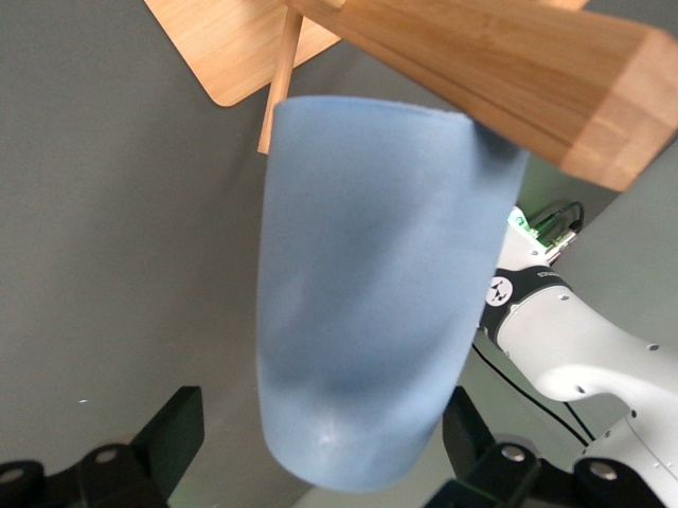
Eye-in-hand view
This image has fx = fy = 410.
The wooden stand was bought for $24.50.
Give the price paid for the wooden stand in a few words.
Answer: $24.50
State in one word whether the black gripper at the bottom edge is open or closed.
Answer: Open
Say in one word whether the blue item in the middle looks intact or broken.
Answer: Intact
Give me the direct distance from the spot at pixel (x=461, y=266) to the cup at (x=371, y=307).
Answer: Looks like 2.5 cm.
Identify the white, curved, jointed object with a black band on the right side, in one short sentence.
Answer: It is a robot arm.
